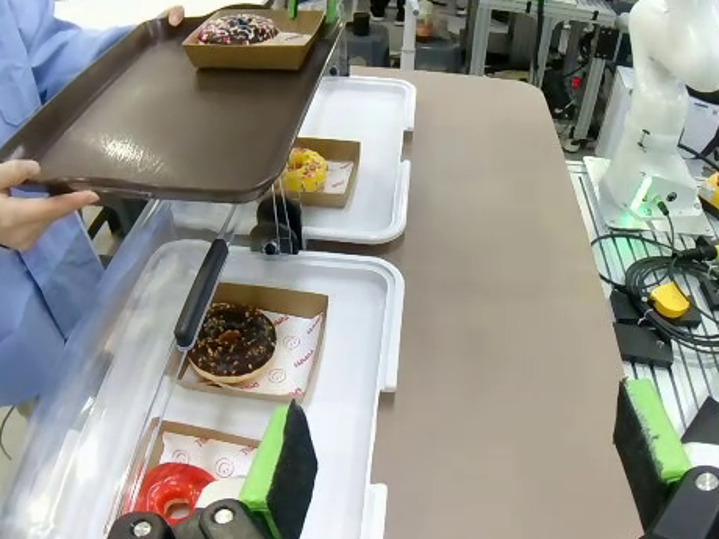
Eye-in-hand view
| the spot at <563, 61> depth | 264.2 cm |
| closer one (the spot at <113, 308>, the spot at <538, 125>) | The spot at <113, 308> |
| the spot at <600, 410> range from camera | 53.5 cm |
